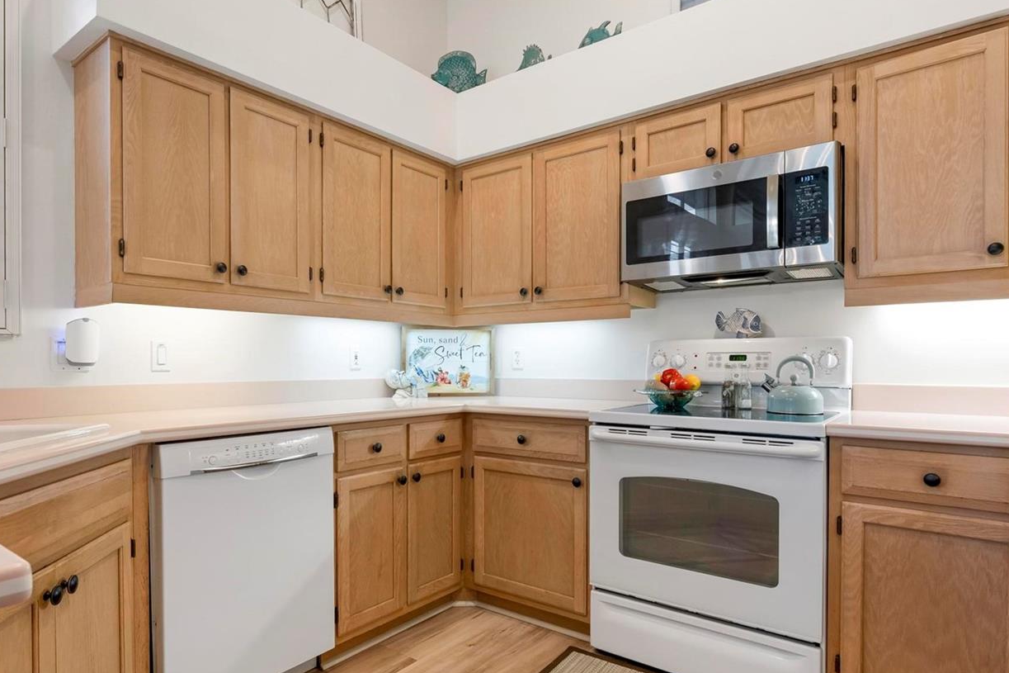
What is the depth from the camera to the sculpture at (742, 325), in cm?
249.8
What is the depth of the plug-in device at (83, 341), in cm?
200.2
